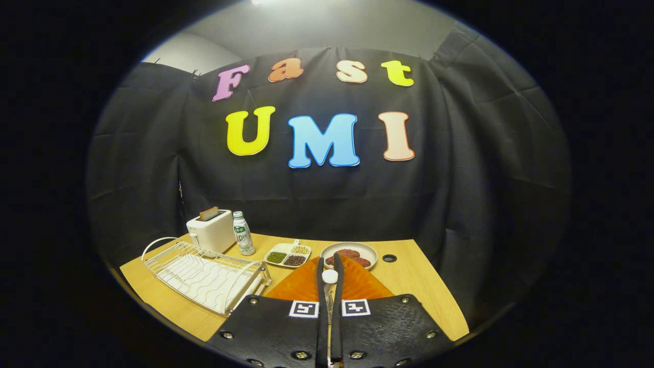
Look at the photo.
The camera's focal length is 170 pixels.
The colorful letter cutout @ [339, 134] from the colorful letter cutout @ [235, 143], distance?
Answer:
Approx. 22.5 inches
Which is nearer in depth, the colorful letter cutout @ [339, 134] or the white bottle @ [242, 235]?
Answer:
The white bottle
